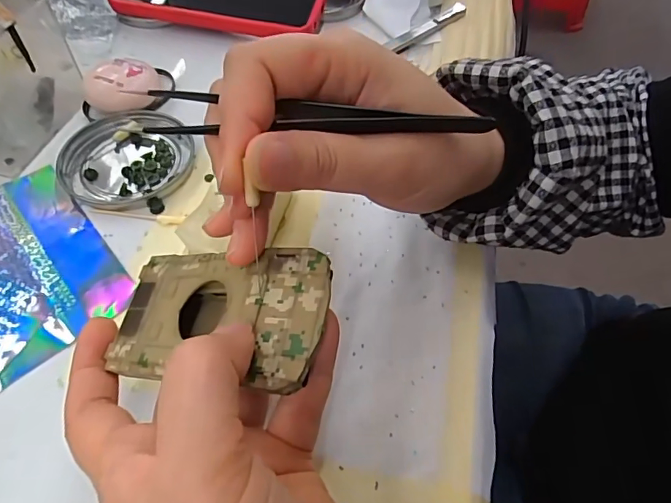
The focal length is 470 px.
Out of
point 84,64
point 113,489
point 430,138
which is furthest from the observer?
point 84,64

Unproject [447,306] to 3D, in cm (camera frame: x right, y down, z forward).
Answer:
(6.1, 2.9, 25.3)

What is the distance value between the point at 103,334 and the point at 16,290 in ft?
0.299

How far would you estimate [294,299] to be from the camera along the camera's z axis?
164mm

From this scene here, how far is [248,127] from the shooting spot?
0.483ft

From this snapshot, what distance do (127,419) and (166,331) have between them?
1.28 inches

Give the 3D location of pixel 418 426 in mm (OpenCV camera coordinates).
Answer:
(39, 81, 221)

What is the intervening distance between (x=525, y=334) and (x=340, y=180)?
11.55 inches

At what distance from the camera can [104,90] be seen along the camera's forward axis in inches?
12.61

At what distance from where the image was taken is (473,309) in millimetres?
252

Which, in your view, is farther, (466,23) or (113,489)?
(466,23)

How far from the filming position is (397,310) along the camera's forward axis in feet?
0.831

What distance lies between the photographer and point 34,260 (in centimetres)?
26.8

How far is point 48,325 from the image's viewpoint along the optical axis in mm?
249

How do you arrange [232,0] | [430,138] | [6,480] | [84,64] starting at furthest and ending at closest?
1. [232,0]
2. [84,64]
3. [6,480]
4. [430,138]

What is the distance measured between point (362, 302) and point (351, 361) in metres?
0.033

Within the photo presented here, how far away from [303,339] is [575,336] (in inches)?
12.40

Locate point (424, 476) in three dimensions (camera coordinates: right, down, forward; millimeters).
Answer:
(39, 98, 209)

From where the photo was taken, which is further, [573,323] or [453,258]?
[573,323]

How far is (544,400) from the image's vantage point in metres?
0.362

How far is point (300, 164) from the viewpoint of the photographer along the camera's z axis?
0.499ft

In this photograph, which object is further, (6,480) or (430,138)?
(6,480)

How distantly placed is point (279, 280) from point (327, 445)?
90 millimetres
